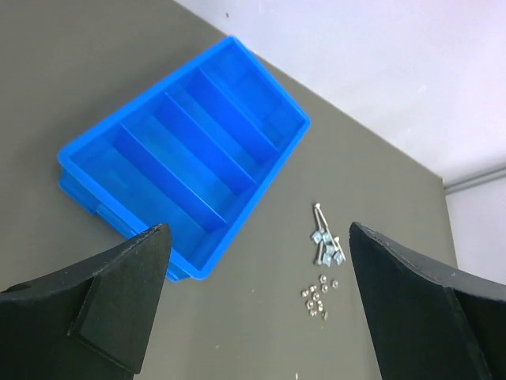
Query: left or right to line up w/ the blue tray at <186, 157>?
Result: left
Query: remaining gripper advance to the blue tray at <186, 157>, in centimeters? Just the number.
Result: 25.9
